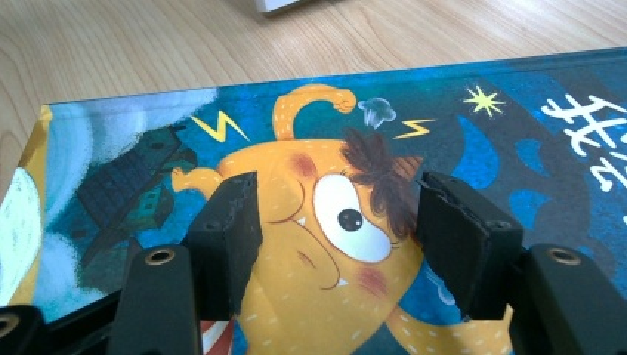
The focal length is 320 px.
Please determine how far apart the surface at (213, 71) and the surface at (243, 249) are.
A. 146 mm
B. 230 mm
A

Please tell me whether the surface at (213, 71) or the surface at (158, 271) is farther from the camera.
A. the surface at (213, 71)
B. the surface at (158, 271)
A

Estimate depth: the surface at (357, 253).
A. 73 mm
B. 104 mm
B

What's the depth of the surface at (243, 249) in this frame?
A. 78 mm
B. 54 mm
A

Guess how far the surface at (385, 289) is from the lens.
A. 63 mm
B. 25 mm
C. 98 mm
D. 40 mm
C

